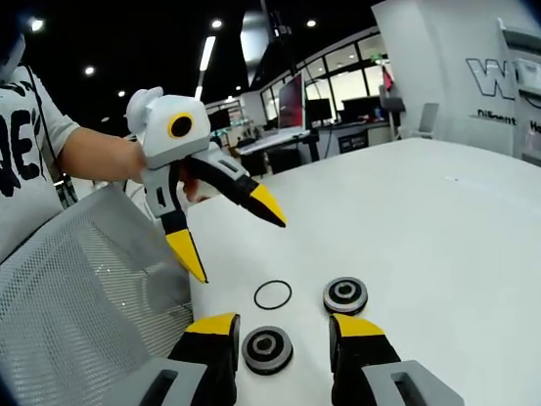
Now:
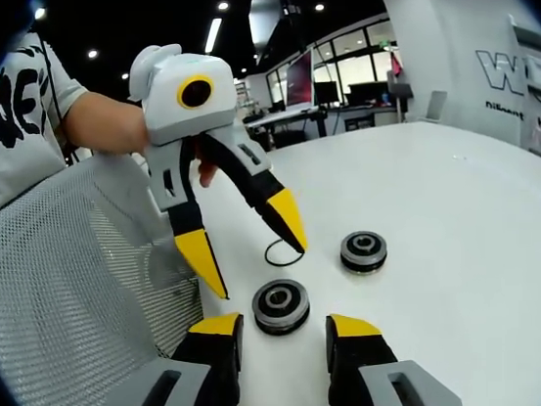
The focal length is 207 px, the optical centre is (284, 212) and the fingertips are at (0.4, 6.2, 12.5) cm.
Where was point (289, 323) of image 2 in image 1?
[276, 365]
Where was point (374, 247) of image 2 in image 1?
[355, 292]
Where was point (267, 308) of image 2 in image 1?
[255, 354]
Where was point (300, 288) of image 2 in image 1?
[283, 334]
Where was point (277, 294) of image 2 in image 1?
[263, 342]
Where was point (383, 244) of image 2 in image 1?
[364, 288]
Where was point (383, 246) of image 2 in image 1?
[364, 290]
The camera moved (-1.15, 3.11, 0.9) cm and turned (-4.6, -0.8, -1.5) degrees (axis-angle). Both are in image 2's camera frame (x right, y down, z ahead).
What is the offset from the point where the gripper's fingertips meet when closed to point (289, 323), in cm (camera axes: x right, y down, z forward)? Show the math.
Same point in image 1: (276, 365)
Lens distortion: too large to triangulate
Depth ≈ 12.4 cm
Right of the camera ≈ 0.3 cm
Down from the camera ≈ 7.4 cm
Offset = (right, down, depth) - fingertips = (0.3, 7.4, 12.4) - (0.4, 6.2, 12.5) = (-0.1, 1.2, -0.1) cm
Between the fingers? maybe
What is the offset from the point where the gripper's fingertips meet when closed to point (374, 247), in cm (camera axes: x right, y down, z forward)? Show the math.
Same point in image 1: (355, 292)
Lens distortion: too large to triangulate
Depth ≈ 16.5 cm
Right of the camera ≈ 7.7 cm
Down from the camera ≈ 3.0 cm
Offset = (right, down, depth) - fingertips = (7.7, 3.0, 16.5) - (0.4, 6.2, 12.5) = (7.3, -3.2, 4.0) cm
Between the fingers? no
